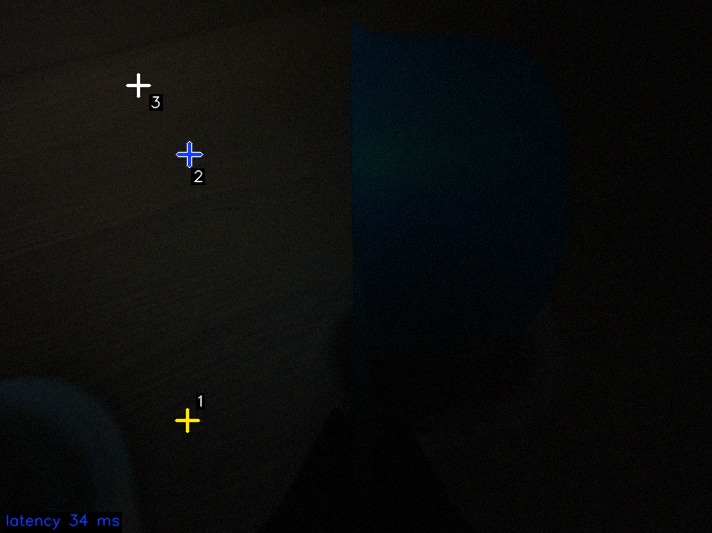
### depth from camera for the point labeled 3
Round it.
17 inches

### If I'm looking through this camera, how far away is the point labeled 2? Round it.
16 inches

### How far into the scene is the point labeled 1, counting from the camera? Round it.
15 inches

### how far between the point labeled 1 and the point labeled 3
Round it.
11 inches

